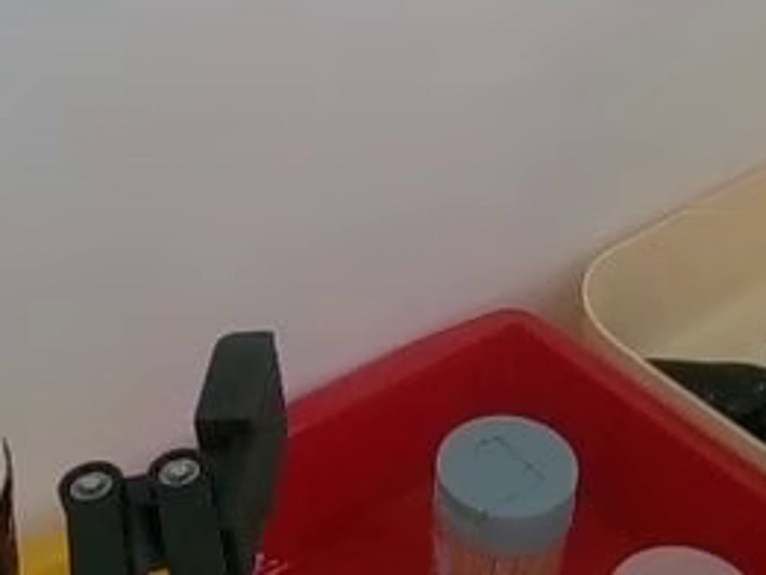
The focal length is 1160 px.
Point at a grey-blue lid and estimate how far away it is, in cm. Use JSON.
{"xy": [503, 467], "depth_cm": 41.4}
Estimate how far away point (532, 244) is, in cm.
53.1
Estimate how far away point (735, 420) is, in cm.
47.5
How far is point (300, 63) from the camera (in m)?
0.393
